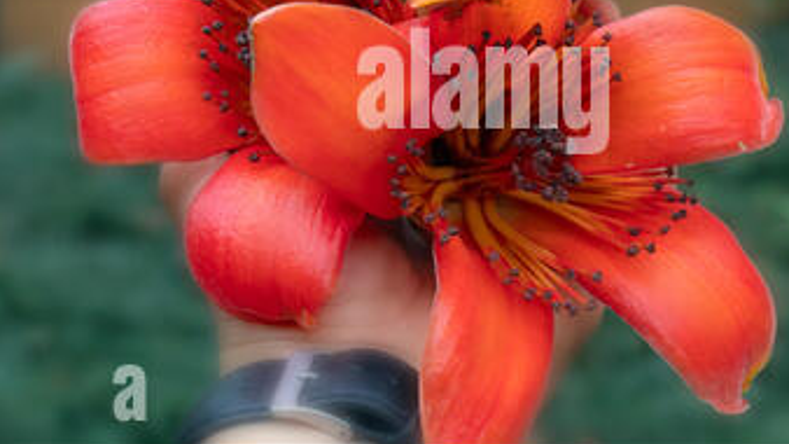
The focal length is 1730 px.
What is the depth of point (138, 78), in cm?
38.3
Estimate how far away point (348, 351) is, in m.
0.374
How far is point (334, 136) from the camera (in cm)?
35.2
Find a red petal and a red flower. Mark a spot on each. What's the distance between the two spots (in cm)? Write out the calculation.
Red petal: pixel (678, 295), depth ≈ 37.0 cm
Red flower: pixel (528, 176), depth ≈ 37.4 cm
Difference across the image ≈ 4.1 cm
Depth difference = 37.4 − 37.0 = 0.4 cm
Straight-line distance = √(difference across the image² + depth difference²) = √(4.1² + 0.4²) = 4.1 cm
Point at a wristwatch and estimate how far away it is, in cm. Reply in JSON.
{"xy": [316, 398], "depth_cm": 36.8}
